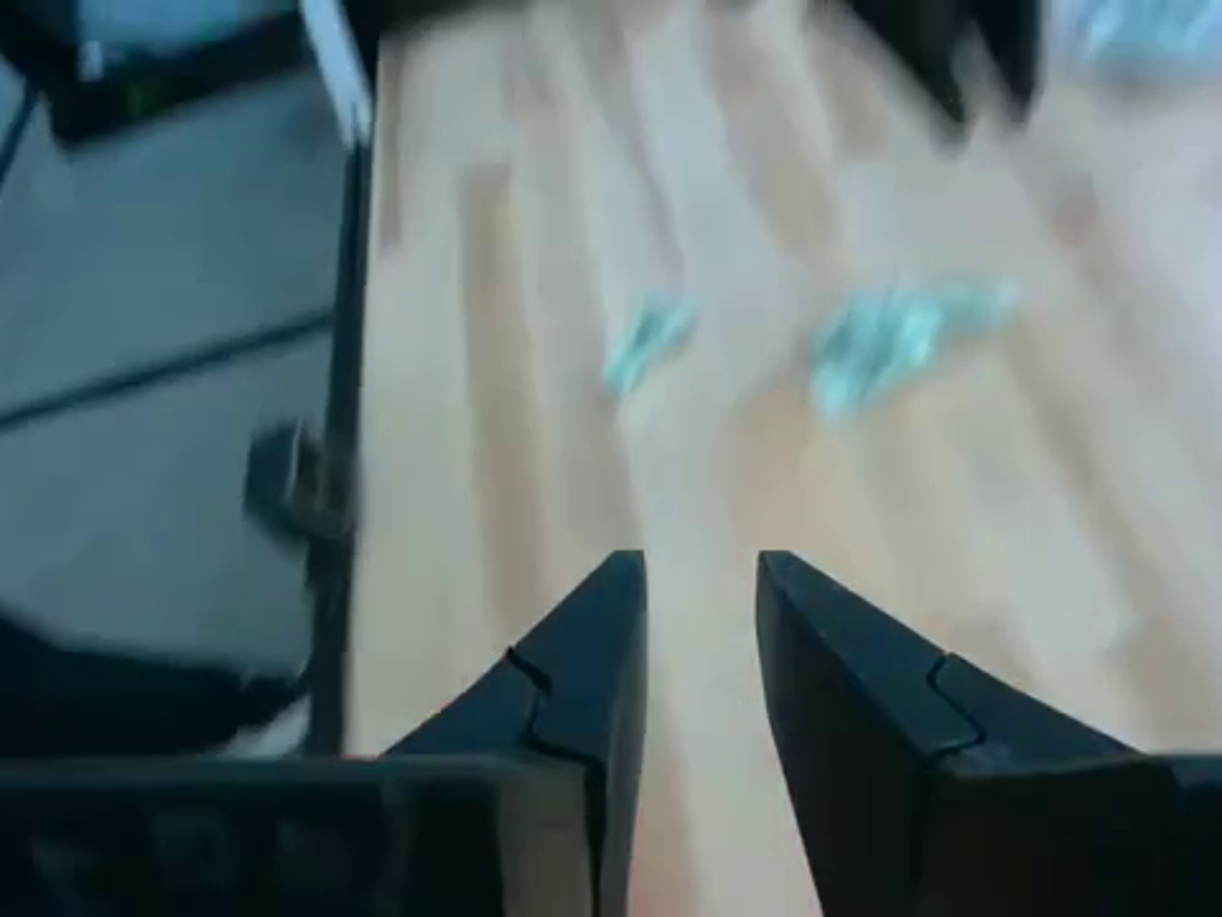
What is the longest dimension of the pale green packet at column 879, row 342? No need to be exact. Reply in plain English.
The longest measurement of the pale green packet at column 879, row 342 is around 0.09 m.
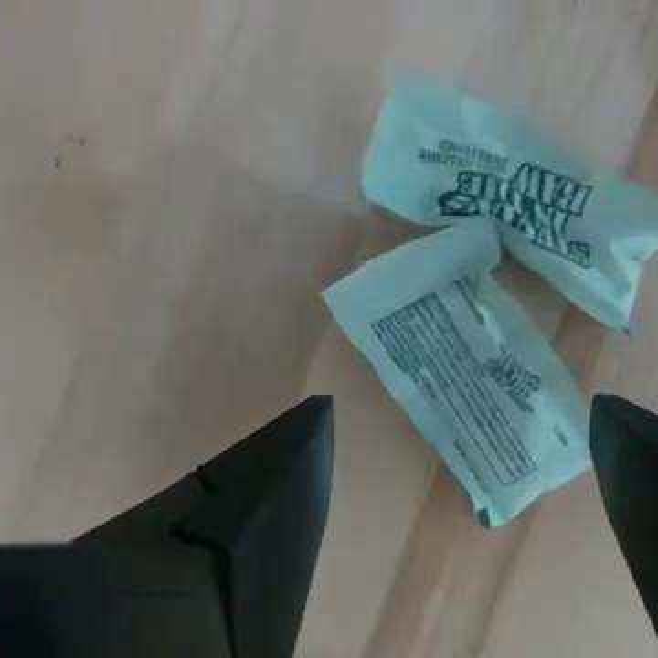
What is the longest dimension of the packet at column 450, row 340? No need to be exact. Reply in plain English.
The longest measurement of the packet at column 450, row 340 is around 0.06 m.
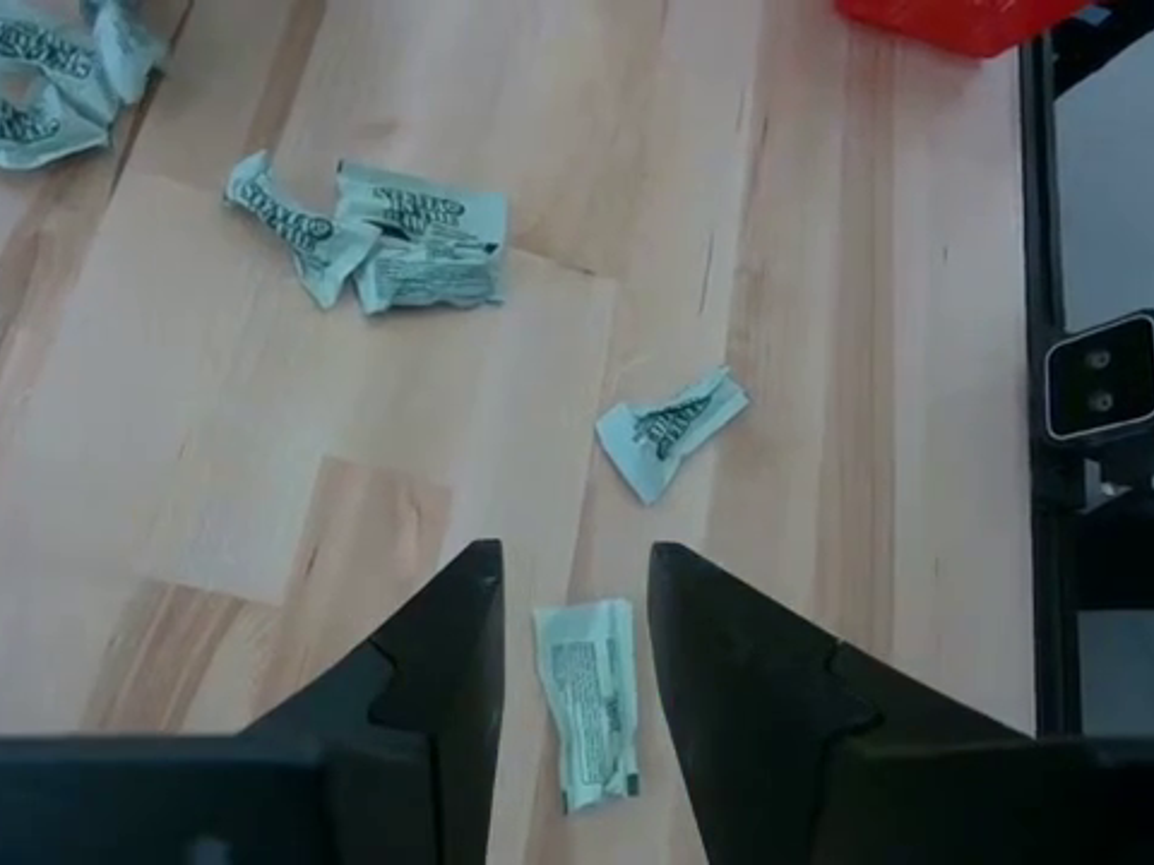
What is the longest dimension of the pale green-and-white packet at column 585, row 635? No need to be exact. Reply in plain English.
The longest measurement of the pale green-and-white packet at column 585, row 635 is around 0.06 m.
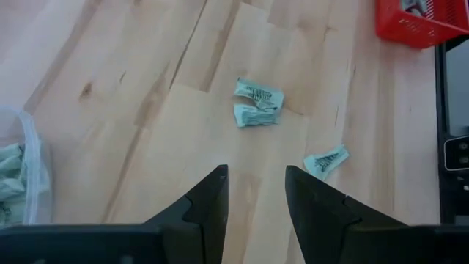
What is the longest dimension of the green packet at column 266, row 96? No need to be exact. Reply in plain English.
The longest measurement of the green packet at column 266, row 96 is around 0.06 m.
